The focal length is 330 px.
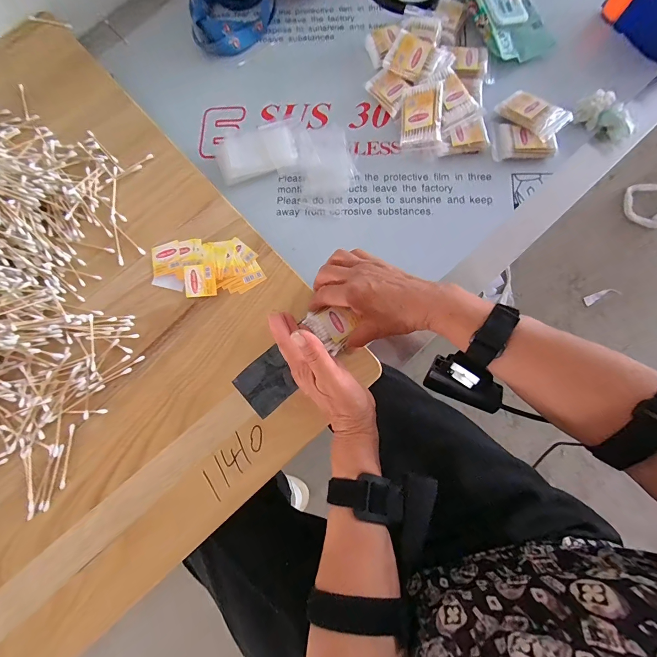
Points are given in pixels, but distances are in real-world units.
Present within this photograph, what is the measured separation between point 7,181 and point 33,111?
0.516 ft

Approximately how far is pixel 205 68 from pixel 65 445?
1.959 ft

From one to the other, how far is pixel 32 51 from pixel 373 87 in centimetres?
51.9

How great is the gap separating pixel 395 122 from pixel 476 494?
0.515m

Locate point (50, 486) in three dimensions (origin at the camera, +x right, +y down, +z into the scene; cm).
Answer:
(-31.4, 17.9, 37.0)

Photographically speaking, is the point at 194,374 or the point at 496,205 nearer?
the point at 194,374

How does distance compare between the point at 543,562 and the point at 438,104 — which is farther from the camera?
the point at 438,104

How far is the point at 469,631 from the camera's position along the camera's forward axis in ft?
0.713

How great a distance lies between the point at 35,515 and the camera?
1.193ft

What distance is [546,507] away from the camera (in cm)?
32.0

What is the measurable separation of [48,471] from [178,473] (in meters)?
0.148

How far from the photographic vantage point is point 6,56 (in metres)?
0.488

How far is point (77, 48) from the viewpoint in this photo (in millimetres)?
499

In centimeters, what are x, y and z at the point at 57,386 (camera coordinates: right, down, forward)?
(-32.4, 7.0, 39.1)

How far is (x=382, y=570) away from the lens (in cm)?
25.4

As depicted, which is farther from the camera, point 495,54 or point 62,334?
point 495,54

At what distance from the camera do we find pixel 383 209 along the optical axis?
1.587 feet

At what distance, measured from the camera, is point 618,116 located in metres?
0.462

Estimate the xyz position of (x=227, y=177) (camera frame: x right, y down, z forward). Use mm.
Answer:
(-153, -230, 496)

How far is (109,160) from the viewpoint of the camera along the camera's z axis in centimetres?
45.2

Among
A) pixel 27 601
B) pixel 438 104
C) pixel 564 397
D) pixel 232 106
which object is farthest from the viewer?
pixel 232 106

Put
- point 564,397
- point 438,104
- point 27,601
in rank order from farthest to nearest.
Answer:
point 438,104 > point 27,601 > point 564,397

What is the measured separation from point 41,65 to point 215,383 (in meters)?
0.560
